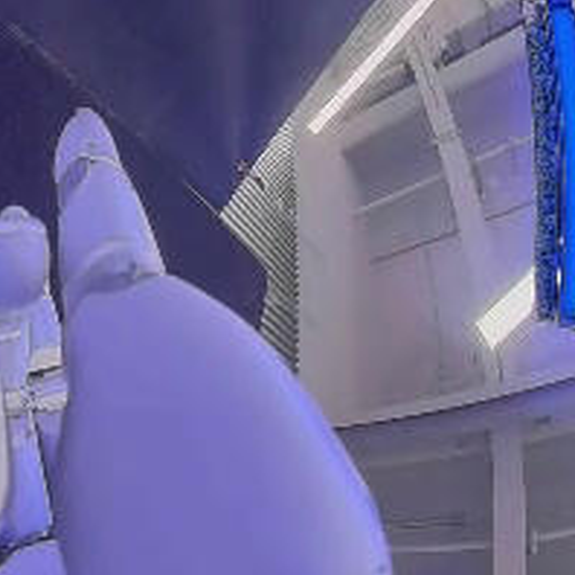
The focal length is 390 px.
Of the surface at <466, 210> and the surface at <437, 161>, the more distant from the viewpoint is the surface at <437, 161>.
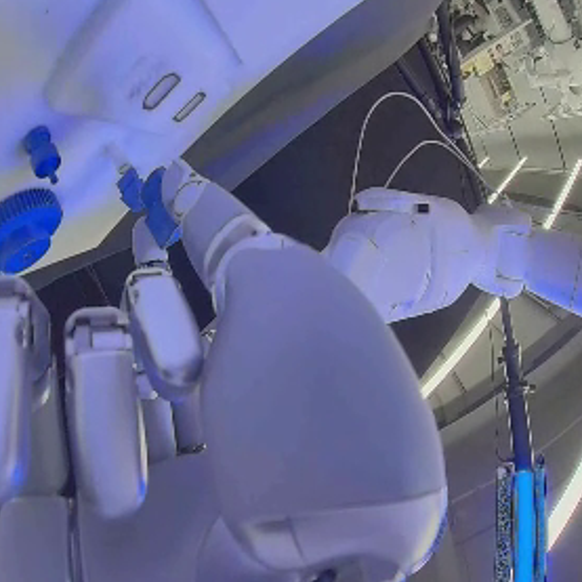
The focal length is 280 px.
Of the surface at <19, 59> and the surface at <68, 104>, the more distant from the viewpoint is the surface at <68, 104>.
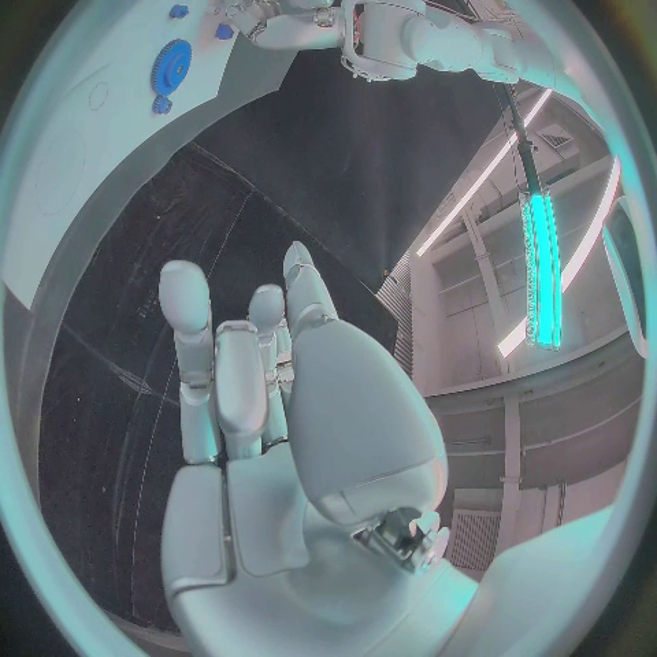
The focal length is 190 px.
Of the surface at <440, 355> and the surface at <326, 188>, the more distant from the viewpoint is the surface at <440, 355>.
